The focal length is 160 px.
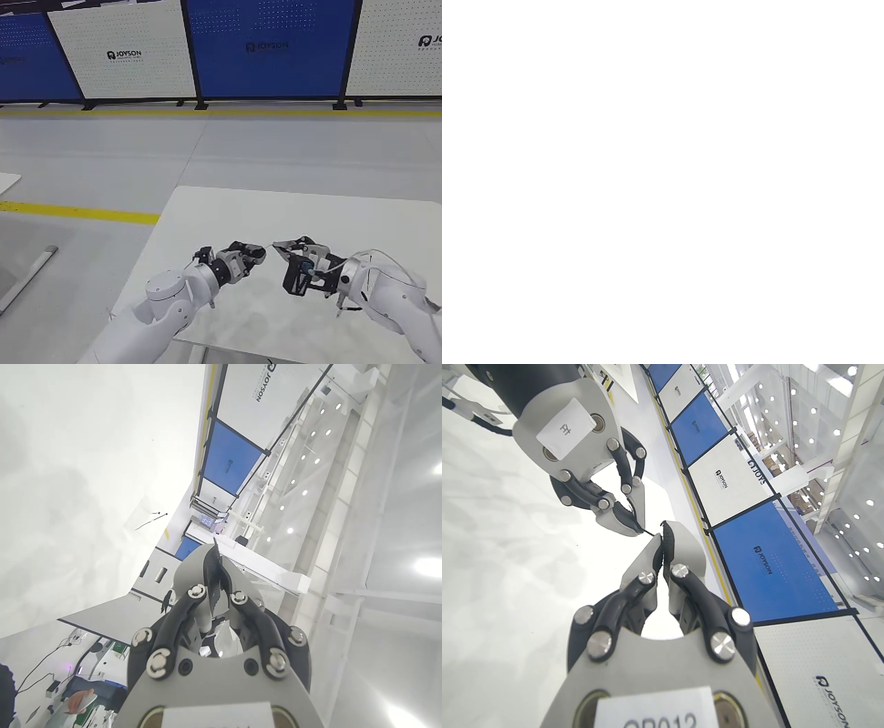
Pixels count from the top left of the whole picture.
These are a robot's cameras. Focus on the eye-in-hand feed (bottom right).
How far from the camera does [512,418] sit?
308 mm

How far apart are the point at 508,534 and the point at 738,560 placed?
189.6cm

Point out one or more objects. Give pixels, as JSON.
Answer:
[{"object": "zip tie", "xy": [649, 532]}]

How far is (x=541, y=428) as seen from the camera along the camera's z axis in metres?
0.111

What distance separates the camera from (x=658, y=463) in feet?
6.683

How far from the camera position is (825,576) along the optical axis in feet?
4.077

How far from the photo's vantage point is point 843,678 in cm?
106.6

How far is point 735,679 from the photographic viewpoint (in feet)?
0.171

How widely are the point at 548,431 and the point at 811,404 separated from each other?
487.4 centimetres

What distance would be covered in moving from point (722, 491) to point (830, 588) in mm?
1546

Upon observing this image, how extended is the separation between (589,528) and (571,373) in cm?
26.5

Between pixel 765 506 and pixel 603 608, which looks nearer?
pixel 603 608

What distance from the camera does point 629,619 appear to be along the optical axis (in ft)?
0.251

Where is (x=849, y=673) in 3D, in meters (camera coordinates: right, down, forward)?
(1.262, 0.854, 1.053)

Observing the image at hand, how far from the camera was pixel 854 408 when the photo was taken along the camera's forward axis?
1.944 metres

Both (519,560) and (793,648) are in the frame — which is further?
(793,648)

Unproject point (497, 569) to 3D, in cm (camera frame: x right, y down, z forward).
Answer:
(-22.2, 2.9, 23.2)

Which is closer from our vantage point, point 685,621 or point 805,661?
point 685,621
